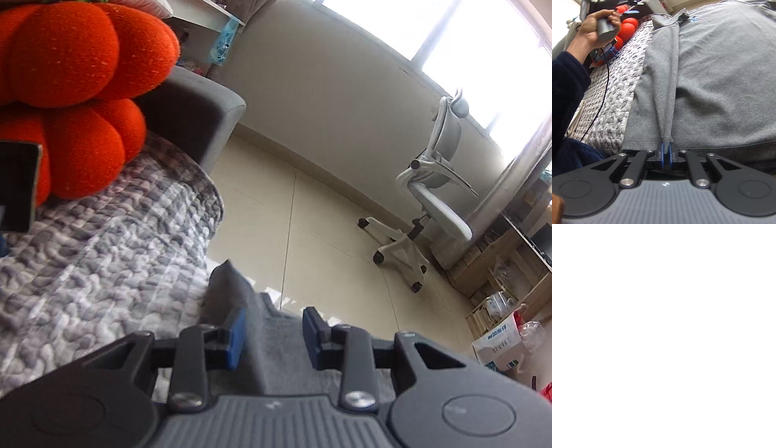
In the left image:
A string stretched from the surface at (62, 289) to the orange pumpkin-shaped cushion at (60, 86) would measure 0.6 feet.
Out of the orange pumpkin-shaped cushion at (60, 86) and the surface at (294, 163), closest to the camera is the orange pumpkin-shaped cushion at (60, 86).
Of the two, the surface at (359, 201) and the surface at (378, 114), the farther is the surface at (359, 201).
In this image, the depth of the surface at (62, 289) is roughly 0.7 feet.
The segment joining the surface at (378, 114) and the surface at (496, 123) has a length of 3.4 feet.
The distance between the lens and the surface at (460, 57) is 5.1 feet.
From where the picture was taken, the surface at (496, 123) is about 5.6 feet away.
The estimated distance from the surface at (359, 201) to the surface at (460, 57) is 4.6 feet.
